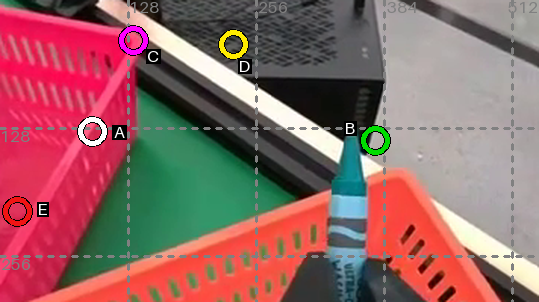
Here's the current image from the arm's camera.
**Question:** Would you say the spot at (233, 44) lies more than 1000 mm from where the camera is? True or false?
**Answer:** false

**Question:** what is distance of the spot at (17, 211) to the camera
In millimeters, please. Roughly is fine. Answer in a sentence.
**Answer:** Seen from the camera, the spot at (17, 211) lies at a depth of 243 mm.

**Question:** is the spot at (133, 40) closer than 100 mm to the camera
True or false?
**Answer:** false

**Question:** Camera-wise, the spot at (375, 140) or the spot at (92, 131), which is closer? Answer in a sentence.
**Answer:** Comparing how far the spot at (375, 140) and the spot at (92, 131) are from the camera, the nearer is the spot at (92, 131).

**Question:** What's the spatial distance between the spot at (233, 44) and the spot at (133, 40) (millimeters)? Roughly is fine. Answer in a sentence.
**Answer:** From the spot at (233, 44) to the spot at (133, 40) it is 503 mm.

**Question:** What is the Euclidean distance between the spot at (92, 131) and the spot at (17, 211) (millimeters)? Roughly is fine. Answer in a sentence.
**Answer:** The vector from the spot at (92, 131) to the spot at (17, 211) has a length of 73 mm.

